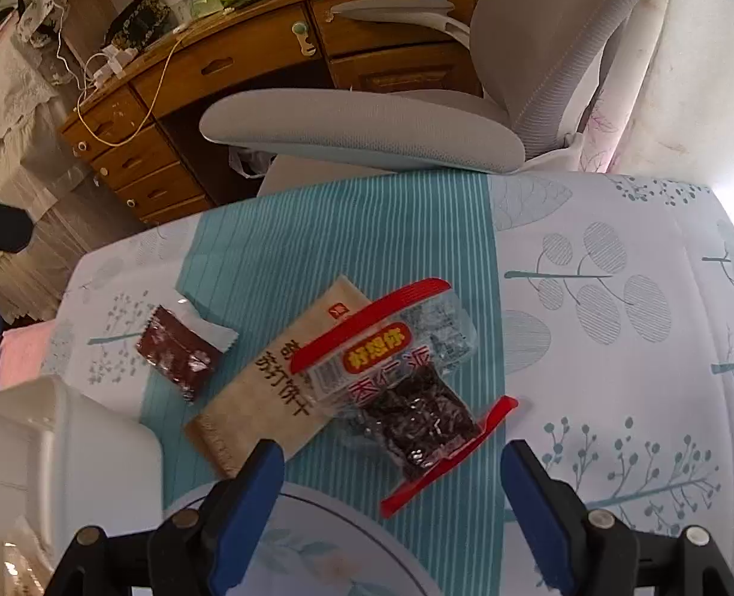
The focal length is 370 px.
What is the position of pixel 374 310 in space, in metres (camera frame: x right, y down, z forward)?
(0.003, 0.006, 0.171)

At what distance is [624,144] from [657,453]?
23.1cm

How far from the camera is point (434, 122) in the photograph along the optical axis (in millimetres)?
233

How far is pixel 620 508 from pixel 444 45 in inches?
33.43

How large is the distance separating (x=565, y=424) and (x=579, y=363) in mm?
34

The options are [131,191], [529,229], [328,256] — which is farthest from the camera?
[131,191]

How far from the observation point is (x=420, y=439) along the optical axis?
144 millimetres

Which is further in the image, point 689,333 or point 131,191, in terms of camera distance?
point 131,191

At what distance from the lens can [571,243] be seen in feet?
0.65

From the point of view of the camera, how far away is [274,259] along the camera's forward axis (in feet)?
0.80

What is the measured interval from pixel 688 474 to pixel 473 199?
0.694 feet

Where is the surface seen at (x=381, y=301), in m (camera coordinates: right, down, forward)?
(0.007, 0.002, 0.172)

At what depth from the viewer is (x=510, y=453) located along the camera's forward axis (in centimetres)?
10.1

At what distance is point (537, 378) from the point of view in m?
0.17

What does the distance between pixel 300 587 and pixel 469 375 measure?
140 mm

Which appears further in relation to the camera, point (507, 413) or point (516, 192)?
point (516, 192)

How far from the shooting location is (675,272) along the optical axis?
0.564 feet

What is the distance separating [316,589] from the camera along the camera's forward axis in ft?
0.45

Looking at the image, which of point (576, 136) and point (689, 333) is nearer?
point (689, 333)

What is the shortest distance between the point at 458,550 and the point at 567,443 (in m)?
0.07

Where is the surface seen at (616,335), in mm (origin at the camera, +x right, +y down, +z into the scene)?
(135, 16, 165)

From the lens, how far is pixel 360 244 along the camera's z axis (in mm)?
232

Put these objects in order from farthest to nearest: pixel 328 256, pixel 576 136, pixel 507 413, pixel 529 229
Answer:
pixel 576 136, pixel 328 256, pixel 529 229, pixel 507 413
